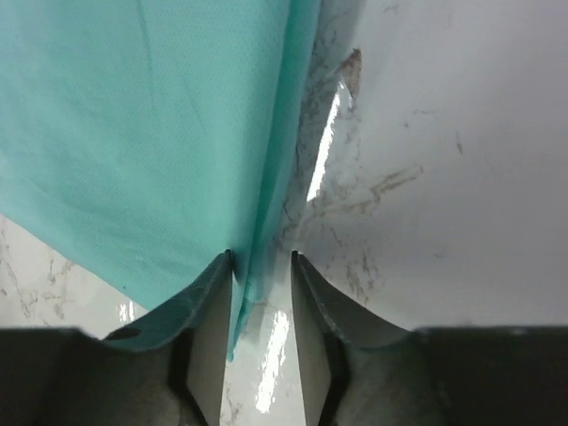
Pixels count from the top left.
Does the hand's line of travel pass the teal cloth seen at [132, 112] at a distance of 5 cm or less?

No

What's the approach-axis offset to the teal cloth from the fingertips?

Approximately 5.4 cm

